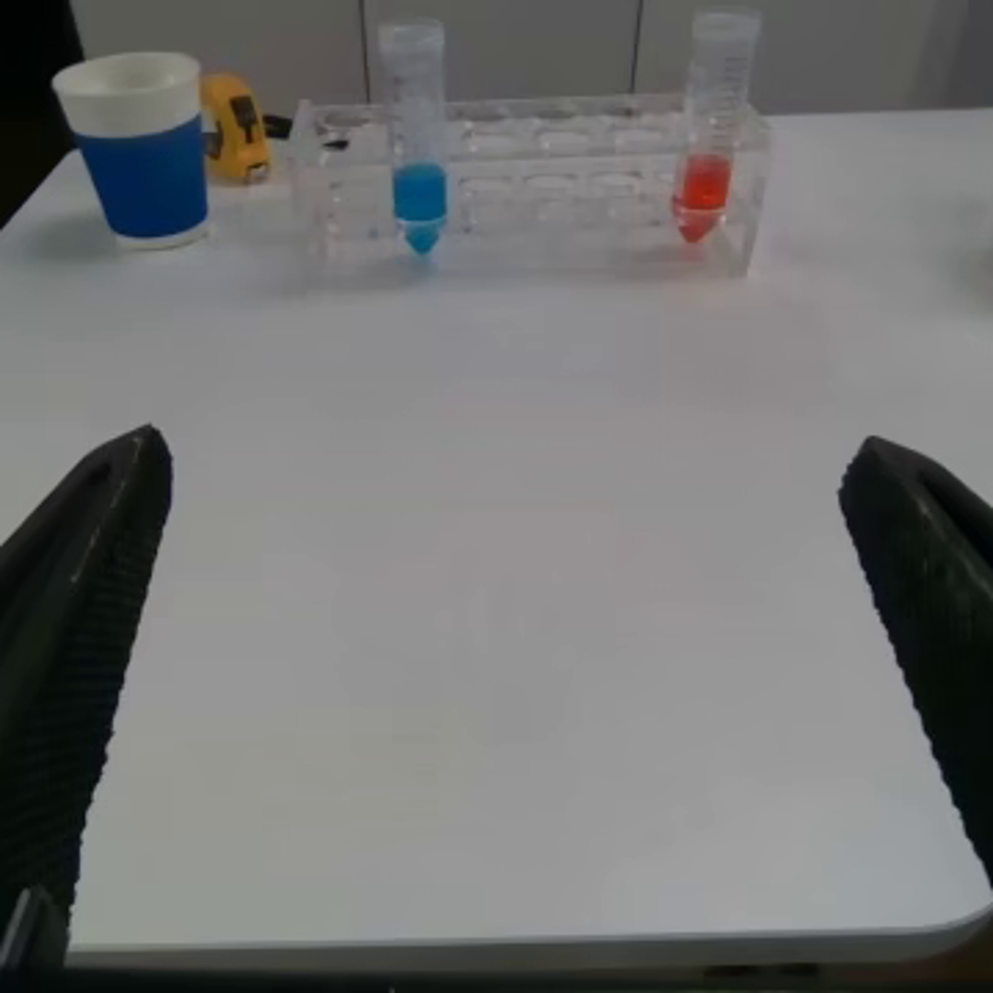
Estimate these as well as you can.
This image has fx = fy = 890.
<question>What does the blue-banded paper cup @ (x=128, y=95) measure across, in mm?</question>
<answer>61 mm</answer>
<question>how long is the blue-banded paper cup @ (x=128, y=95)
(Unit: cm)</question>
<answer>10.5 cm</answer>
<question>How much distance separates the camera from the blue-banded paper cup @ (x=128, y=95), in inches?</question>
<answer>17.9 in</answer>
